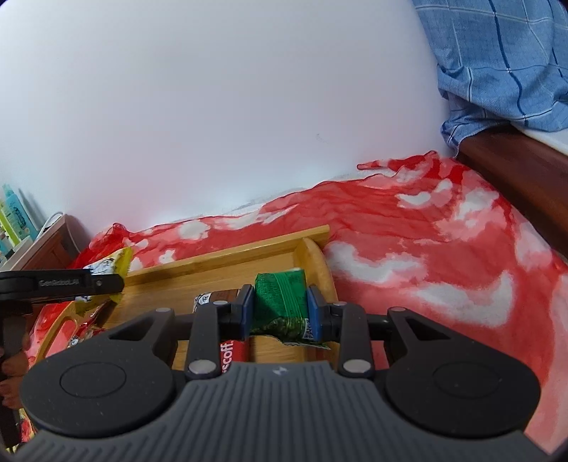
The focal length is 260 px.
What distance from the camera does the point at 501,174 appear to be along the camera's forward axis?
268 millimetres

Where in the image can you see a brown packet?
(220, 297)

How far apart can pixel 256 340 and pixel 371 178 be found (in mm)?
325

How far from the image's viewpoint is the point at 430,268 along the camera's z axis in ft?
0.717

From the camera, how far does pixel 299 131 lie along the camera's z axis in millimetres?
461

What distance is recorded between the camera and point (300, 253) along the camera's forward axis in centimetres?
26.1

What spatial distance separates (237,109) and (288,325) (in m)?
0.424

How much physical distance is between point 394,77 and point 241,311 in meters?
0.472

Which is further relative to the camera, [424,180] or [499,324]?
[424,180]

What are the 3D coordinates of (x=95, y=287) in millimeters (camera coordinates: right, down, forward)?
(-158, 48, 178)

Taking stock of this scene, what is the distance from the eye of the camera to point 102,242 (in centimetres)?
56.9

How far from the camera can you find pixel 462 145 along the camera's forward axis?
357 millimetres

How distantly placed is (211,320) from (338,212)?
0.291m

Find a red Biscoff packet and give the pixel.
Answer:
(232, 354)

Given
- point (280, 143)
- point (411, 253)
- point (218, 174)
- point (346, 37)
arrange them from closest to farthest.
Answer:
point (411, 253) < point (346, 37) < point (280, 143) < point (218, 174)

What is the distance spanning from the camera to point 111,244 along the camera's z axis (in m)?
0.556

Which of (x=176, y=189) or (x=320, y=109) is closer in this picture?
(x=320, y=109)

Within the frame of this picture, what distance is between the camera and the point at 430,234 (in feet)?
0.844

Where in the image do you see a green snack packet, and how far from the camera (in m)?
(280,299), 0.129 m

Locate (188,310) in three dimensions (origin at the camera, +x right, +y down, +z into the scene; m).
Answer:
(-0.098, 0.083, 0.254)
